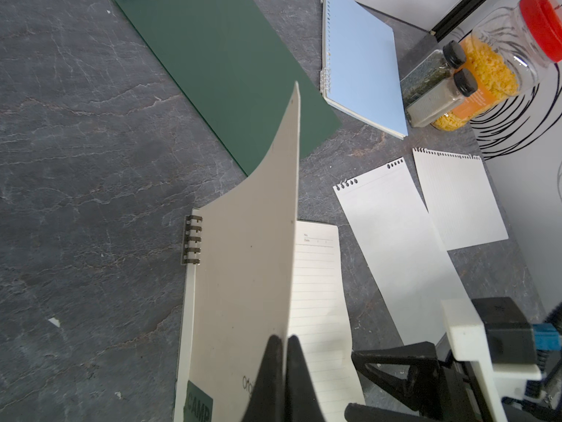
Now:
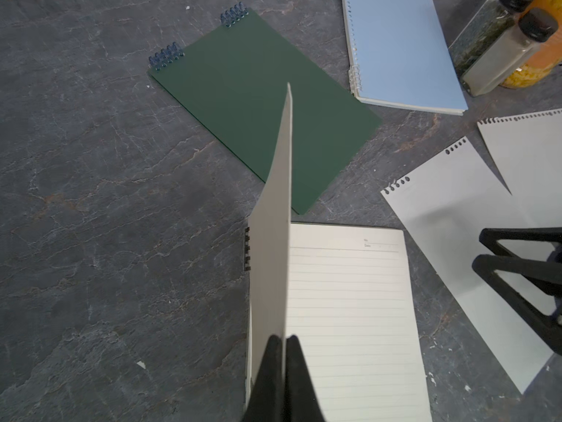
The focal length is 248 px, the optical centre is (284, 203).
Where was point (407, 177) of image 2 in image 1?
[355, 179]
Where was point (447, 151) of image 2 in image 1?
[388, 165]
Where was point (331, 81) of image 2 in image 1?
[304, 76]
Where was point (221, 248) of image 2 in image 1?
[172, 207]
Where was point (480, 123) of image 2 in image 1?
[414, 150]
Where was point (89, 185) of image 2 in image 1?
[9, 99]
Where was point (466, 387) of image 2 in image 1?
hidden
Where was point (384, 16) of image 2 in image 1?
[356, 35]
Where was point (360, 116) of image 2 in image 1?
[324, 115]
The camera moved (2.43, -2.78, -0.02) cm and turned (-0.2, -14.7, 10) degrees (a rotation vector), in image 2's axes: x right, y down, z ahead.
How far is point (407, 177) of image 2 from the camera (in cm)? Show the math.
In image 1: (355, 179)
Lens distortion: small
Corrected for the turn = (355, 179) rotated by (0.2, 14.7, -10) degrees = (425, 156)
Parallax in y = 156 - 177 = -21 px
Pixels from centre = 156 - 203 = -47 px
Depth = (focal length * move down - pixels from centre * move ahead) / parallax = (248 * (-2.78) - (-47) * (-0.02)) / (-21) = (-689.44 - 0.94) / (-21) = -690.38 / (-21) = 32.9 cm
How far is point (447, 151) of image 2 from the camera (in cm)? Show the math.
In image 1: (388, 165)
Lens distortion: small
Corrected for the turn = (388, 165) rotated by (0.2, 14.7, -10) degrees = (463, 132)
Parallax in y = 132 - 151 = -19 px
Pixels from centre = 132 - 203 = -71 px
Depth = (focal length * move down - pixels from centre * move ahead) / parallax = (248 * (-2.78) - (-71) * (-0.02)) / (-19) = (-689.44 - 1.42) / (-19) = -690.86 / (-19) = 36.4 cm
